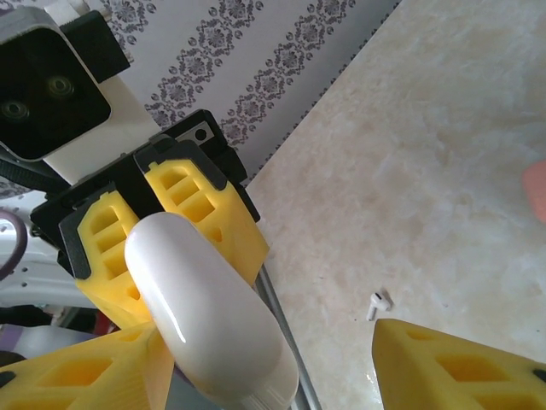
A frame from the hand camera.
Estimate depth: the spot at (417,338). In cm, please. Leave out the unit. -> 7.9
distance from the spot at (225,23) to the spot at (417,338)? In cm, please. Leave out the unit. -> 62.2
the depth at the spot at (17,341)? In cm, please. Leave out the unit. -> 63.8
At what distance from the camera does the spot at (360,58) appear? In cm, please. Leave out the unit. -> 59.6
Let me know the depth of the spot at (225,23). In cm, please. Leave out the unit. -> 57.9
